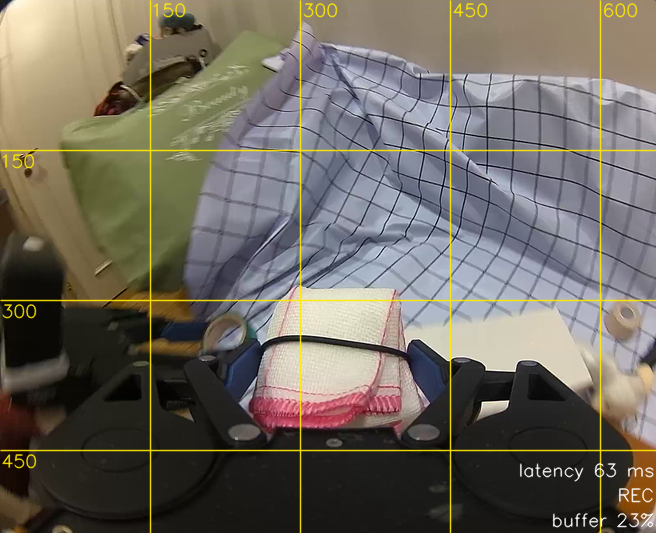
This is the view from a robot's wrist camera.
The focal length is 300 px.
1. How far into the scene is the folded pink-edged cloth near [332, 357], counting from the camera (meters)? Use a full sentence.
The folded pink-edged cloth near [332, 357] sits 0.113 m from the camera.
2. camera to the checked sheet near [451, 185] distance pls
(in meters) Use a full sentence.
The z-distance from the camera to the checked sheet near [451, 185] is 0.387 m.
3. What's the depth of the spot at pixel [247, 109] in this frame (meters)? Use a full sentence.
The spot at pixel [247, 109] appears at a camera distance of 0.358 m.
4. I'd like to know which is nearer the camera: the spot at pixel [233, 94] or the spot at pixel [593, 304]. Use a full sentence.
The spot at pixel [233, 94] and the spot at pixel [593, 304] differ in depth, and the closer of them is the spot at pixel [593, 304].
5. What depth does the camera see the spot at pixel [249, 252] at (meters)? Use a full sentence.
Measured from the camera, the spot at pixel [249, 252] is 0.370 m away.
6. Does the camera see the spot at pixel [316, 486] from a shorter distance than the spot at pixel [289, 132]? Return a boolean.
True
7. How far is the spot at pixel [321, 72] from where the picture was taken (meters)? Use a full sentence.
Along the camera's viewing axis, the spot at pixel [321, 72] is 0.436 m out.
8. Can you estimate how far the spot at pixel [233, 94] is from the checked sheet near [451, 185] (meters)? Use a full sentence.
Between the checked sheet near [451, 185] and the spot at pixel [233, 94], the distance is 0.335 m.
